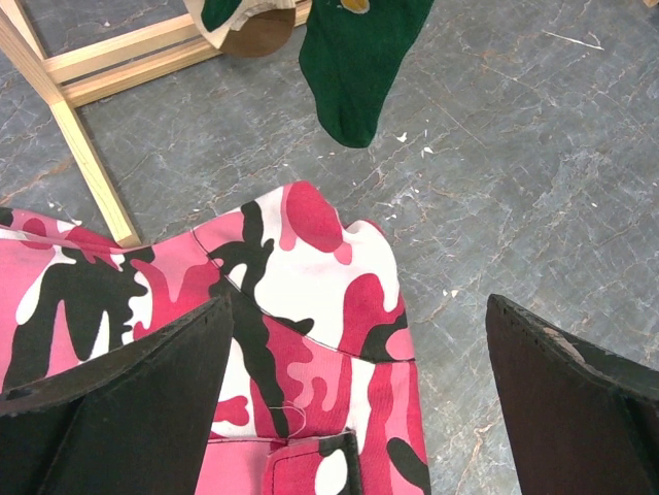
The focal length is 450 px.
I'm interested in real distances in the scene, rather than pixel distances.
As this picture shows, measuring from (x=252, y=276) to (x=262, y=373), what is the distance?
68 mm

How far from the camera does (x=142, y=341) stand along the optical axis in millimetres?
105

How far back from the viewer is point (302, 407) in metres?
0.280

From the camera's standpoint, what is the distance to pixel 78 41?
1.296ft

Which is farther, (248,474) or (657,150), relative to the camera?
(657,150)

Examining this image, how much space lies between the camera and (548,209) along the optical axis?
37.8 cm

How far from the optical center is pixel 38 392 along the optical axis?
0.080 metres

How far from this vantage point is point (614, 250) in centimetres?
37.1

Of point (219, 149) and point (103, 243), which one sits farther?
point (219, 149)

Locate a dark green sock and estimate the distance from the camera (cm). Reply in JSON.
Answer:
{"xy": [357, 62], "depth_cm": 20.0}

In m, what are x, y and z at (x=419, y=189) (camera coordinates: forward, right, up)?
(0.375, 0.077, 0.049)

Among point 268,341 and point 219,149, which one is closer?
point 268,341

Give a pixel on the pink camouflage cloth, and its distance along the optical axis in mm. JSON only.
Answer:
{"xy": [311, 268], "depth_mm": 314}

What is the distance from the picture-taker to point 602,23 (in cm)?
45.6

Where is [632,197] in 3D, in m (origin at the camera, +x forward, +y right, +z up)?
(0.389, 0.280, 0.046)

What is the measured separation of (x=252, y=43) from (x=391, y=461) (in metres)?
0.328

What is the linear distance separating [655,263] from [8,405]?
45.0 cm

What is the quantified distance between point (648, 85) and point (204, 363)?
0.518 meters

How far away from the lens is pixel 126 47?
349 mm
